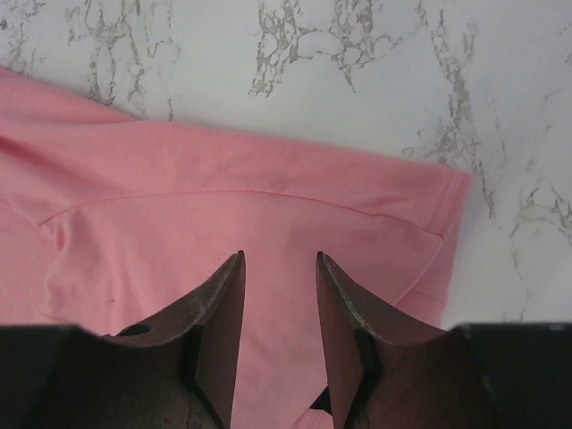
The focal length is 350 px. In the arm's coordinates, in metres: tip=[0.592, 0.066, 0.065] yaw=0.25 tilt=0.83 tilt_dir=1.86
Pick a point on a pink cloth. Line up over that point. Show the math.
Pink cloth: pixel (141, 205)
Spot straight below the gripper: (284, 250)
Offset right in the picture ~ -0.081 m
Offset up in the picture ~ 0.025 m
Picture right, in the arm's axes = (cos(yaw), sin(yaw)) = (cos(0.25), sin(0.25)) = (0.969, 0.247)
Picture up, in the arm's axes = (-sin(yaw), cos(yaw)) = (-0.247, 0.969)
Move = offset right * picture right + offset up * picture up = -0.081 * (0.969, 0.247) + 0.025 * (-0.247, 0.969) = (-0.085, 0.004) m
Goal = tip + move = (0.592, 0.066) + (-0.085, 0.004) = (0.507, 0.070) m
Distance to move = sqrt((-0.085)**2 + 0.004**2) = 0.085 m
Lined up already (within 0.02 m)? 0.085 >= 0.02, so no
